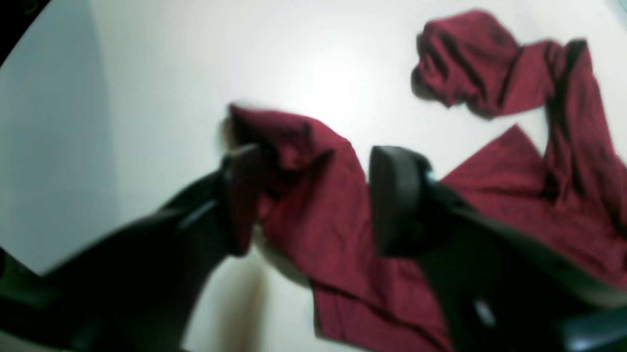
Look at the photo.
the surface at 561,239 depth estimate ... 0.279 m.
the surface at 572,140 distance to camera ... 0.292 m.
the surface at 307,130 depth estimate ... 0.212 m.
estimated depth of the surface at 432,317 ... 0.224 m.
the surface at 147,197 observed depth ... 0.194 m.
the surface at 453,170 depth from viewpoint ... 0.262 m.
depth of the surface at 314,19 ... 0.243 m.
